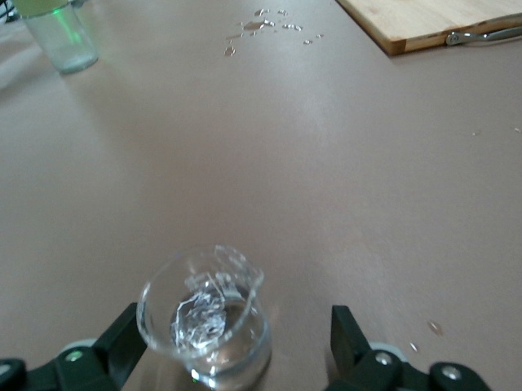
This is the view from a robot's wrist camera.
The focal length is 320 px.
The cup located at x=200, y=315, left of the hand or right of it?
left
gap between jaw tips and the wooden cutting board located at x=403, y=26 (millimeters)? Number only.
370
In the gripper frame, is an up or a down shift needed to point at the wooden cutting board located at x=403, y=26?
up
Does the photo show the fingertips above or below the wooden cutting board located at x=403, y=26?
below
